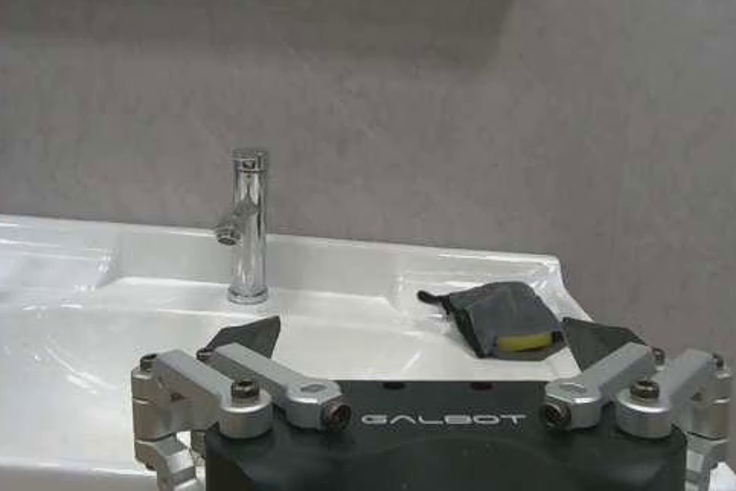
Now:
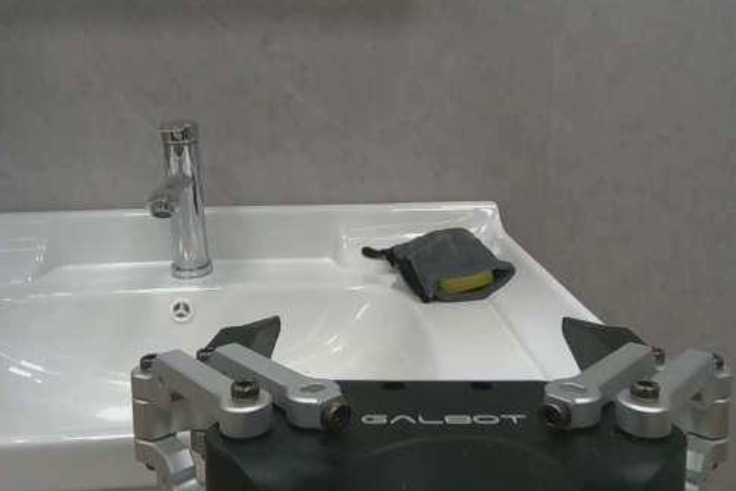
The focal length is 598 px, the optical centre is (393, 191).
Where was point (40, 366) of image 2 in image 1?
[98, 378]
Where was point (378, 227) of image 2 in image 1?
[437, 273]
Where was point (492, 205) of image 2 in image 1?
[555, 261]
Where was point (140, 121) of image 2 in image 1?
[214, 144]
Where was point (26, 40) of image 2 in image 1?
[117, 58]
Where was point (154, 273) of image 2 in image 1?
[211, 295]
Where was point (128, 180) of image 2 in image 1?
[196, 201]
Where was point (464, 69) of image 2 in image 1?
[537, 120]
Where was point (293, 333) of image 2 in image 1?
[343, 372]
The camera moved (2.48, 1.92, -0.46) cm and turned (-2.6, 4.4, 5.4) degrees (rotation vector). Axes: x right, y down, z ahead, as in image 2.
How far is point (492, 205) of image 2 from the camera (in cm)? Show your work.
In image 1: (555, 261)
Lens distortion: small
Without the rotation = (555, 261) rotated by (2.6, -4.4, -5.4) degrees = (511, 220)
Disparity in x = 511 - 492 = 19 px
Pixels from centre = 511 - 393 = 118 px
Depth = (focal length * move right - pixels from centre * move ahead) / disparity = (598 * 2.48 - 118 * (-0.46)) / 19 = (1483.04 - (-54.28)) / 19 = 1537.32 / 19 = 80.9 cm
